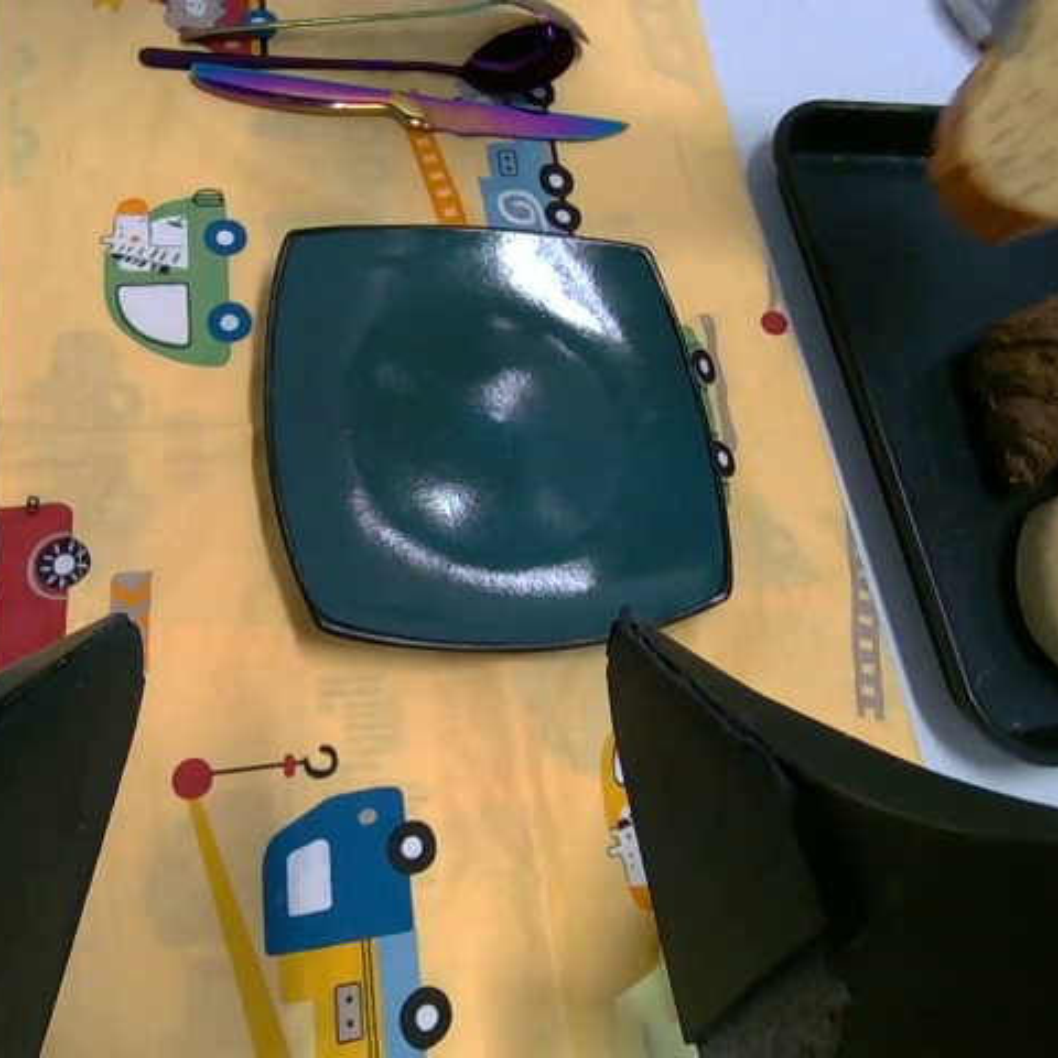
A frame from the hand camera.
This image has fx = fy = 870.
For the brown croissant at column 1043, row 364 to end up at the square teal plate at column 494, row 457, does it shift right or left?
Left.
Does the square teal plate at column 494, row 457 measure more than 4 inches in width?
Yes.
